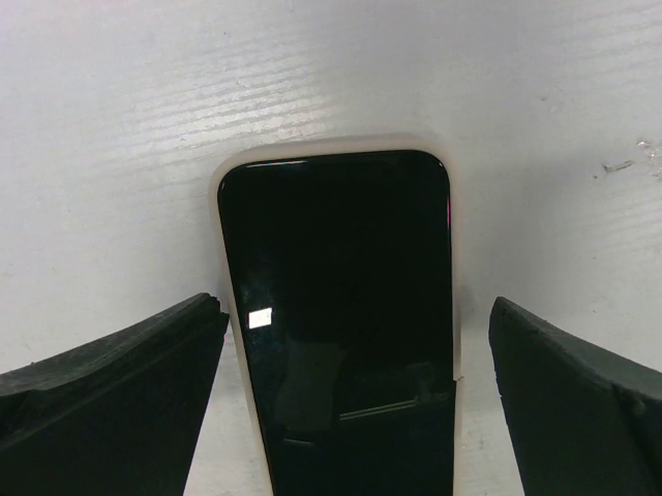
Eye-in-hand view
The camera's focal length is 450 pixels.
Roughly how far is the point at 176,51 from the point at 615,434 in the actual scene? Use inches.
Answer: My estimate is 5.6 in.
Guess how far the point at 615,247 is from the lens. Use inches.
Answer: Estimated at 5.7 in.
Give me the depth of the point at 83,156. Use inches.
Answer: 5.8 in or so.
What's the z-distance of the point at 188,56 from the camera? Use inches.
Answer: 5.3 in, roughly.
